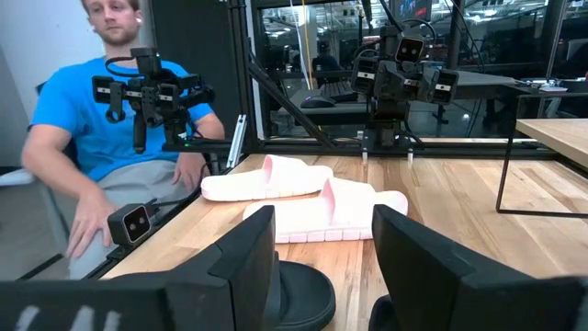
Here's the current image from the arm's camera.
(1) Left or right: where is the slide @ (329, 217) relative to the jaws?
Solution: right
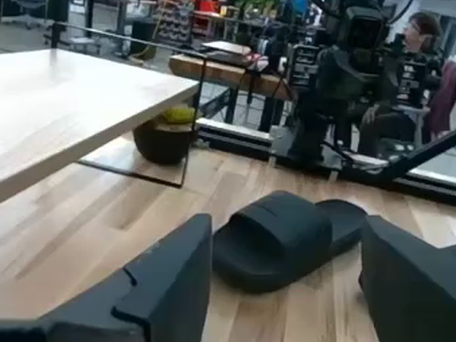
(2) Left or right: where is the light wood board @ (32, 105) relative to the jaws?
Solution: left
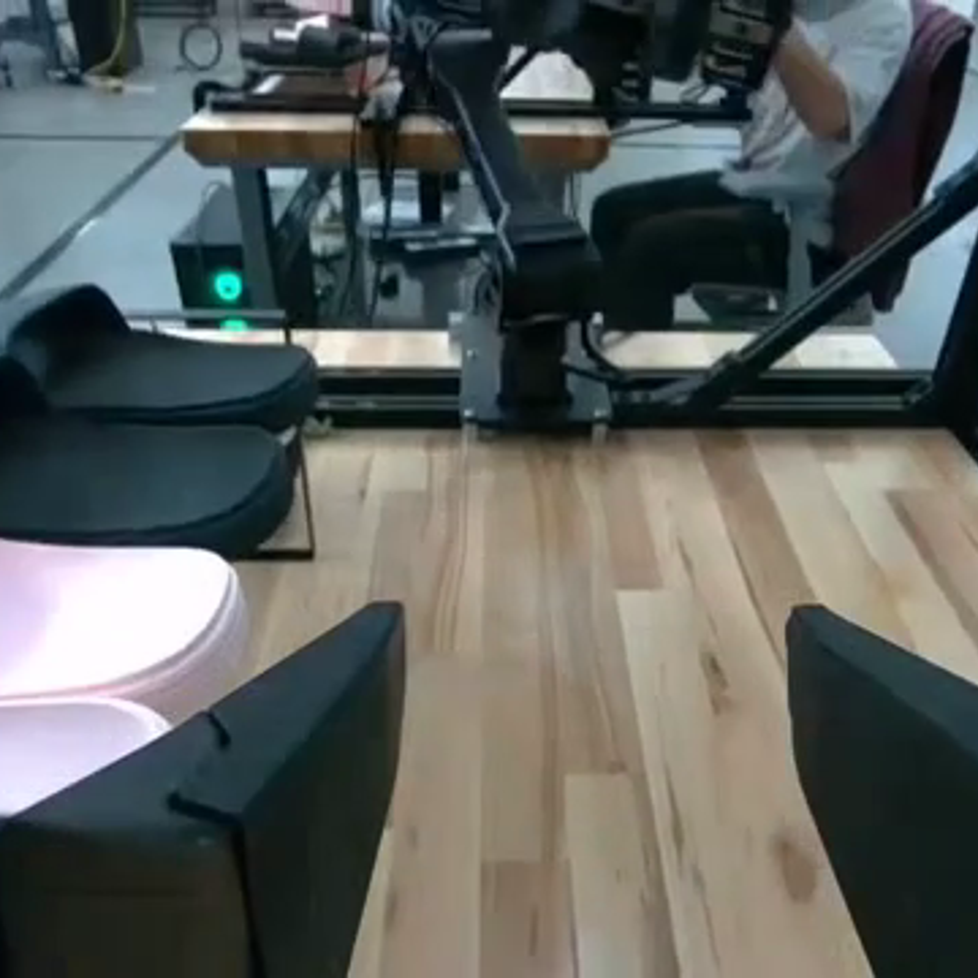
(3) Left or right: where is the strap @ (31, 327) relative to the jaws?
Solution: left
